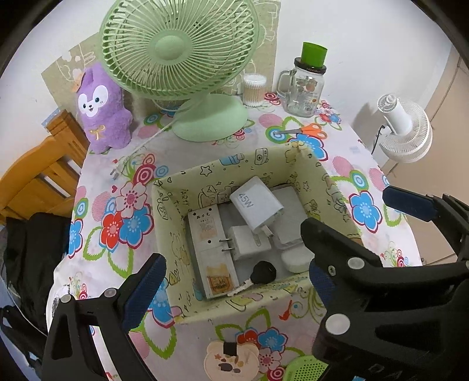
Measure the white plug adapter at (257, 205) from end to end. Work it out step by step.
Real size ≈ 5.9 cm
Edges: (242, 186), (271, 223)
Size in the image = sqrt((271 - 242)^2 + (223 - 186)^2) = 47 px
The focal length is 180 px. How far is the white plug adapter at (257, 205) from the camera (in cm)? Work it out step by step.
Depth = focal length * real size / size in the image = 180 * 5.9 / 47 = 22.6 cm
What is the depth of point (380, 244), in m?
0.242
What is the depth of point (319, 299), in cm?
21.3
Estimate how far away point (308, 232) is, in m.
0.093
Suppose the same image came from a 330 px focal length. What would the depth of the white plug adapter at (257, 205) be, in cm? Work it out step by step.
Depth = focal length * real size / size in the image = 330 * 5.9 / 47 = 41.4 cm
